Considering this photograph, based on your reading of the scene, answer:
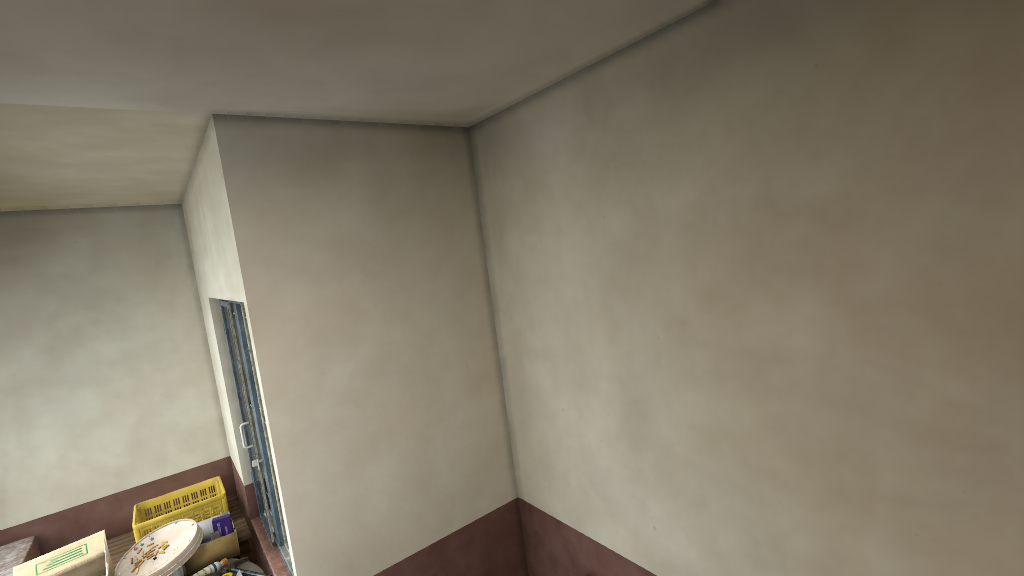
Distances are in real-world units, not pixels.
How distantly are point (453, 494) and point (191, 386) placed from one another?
194.5cm

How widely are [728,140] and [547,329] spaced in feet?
2.832

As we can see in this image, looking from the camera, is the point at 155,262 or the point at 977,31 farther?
the point at 155,262

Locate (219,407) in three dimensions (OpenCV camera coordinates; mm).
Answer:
(-1785, 729, 2886)

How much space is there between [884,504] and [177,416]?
10.713 ft

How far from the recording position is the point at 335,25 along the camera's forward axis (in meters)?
0.947

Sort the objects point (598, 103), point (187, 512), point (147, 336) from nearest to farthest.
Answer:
point (598, 103), point (187, 512), point (147, 336)

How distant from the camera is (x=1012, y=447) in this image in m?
0.791

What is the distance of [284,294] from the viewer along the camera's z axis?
146.8cm

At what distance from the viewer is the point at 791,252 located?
1.013m

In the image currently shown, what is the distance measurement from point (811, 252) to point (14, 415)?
3.467 m

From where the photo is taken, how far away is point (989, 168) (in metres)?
0.761

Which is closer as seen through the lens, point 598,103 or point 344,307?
point 598,103

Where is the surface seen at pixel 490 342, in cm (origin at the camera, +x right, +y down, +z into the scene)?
(-8.8, 22.3, 193.7)

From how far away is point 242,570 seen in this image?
2.103 m

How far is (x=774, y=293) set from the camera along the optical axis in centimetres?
105.5

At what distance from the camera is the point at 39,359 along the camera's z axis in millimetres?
2412

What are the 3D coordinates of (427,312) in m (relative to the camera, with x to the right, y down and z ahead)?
(-0.315, 0.091, 1.765)

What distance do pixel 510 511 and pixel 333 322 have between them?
1105mm

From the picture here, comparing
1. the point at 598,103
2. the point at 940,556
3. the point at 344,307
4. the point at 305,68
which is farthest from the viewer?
the point at 344,307

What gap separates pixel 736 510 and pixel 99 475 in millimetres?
3134

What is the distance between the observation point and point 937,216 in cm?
81.9

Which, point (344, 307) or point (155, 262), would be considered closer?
point (344, 307)
